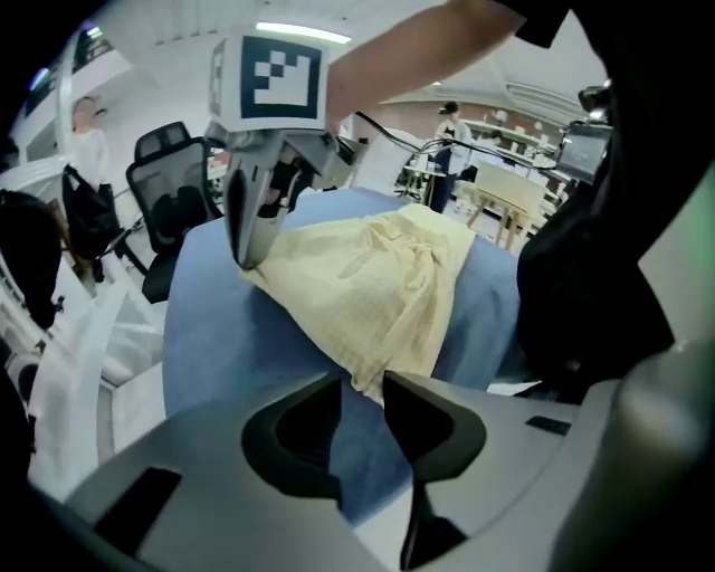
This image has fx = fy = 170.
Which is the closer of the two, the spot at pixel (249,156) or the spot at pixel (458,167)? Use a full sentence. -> Between the spot at pixel (458,167) and the spot at pixel (249,156), the nearer to the camera turns out to be the spot at pixel (249,156).
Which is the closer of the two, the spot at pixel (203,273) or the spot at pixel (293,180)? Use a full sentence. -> Between the spot at pixel (293,180) and the spot at pixel (203,273), the nearer to the camera turns out to be the spot at pixel (293,180).
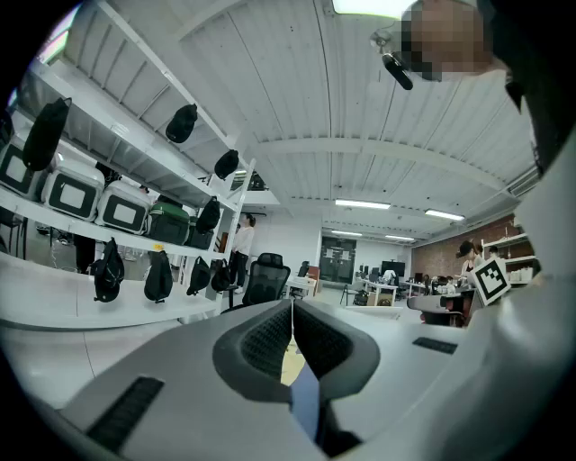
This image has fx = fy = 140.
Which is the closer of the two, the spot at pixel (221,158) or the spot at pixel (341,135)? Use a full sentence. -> Between the spot at pixel (341,135) and the spot at pixel (221,158), the nearer to the camera turns out to be the spot at pixel (221,158).
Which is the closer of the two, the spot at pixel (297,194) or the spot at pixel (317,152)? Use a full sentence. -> Between the spot at pixel (317,152) and the spot at pixel (297,194), the nearer to the camera turns out to be the spot at pixel (317,152).
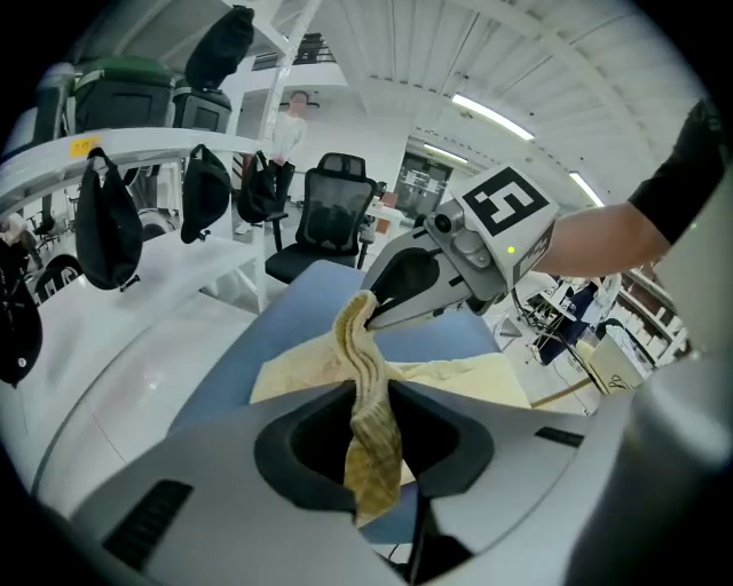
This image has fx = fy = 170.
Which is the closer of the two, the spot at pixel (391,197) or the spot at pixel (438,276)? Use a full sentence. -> Between the spot at pixel (438,276) and the spot at pixel (391,197), the nearer to the camera turns out to be the spot at pixel (438,276).
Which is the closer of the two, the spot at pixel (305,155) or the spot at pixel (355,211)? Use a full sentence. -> Between the spot at pixel (355,211) and the spot at pixel (305,155), the nearer to the camera turns out to be the spot at pixel (355,211).
